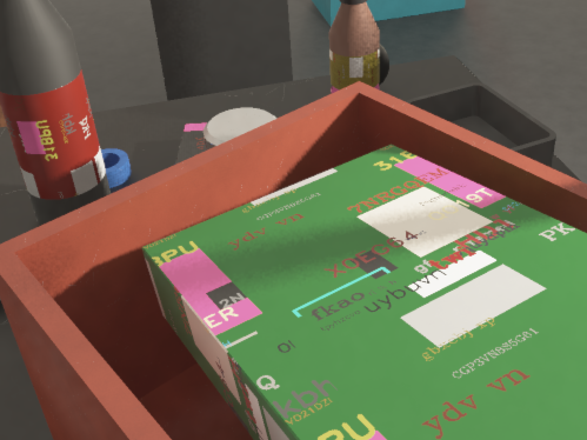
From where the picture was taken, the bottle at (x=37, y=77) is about 630 mm away.
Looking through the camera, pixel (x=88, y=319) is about 492 mm away.
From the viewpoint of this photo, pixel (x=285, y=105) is 909 mm away.
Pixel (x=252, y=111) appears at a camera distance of 650 mm.
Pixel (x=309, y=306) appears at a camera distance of 381 mm.
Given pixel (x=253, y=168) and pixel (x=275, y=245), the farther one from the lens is pixel (x=253, y=168).
